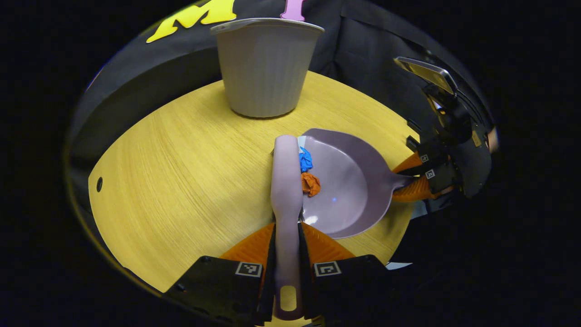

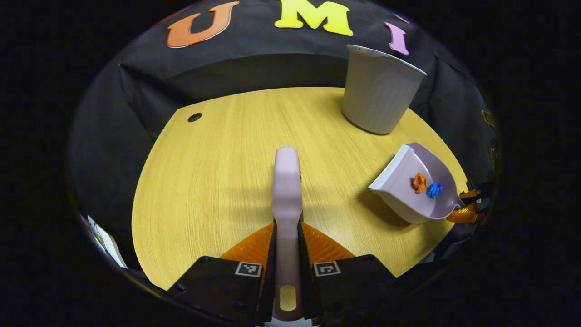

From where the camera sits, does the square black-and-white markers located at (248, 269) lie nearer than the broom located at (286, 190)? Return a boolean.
true
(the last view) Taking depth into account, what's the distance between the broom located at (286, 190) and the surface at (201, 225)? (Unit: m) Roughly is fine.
0.14
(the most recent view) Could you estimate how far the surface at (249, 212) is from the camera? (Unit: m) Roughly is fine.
0.17
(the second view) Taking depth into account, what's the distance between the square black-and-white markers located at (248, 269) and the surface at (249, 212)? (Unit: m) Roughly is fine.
0.11
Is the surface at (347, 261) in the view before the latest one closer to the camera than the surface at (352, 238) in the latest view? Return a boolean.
true
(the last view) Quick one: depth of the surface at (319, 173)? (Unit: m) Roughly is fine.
0.21
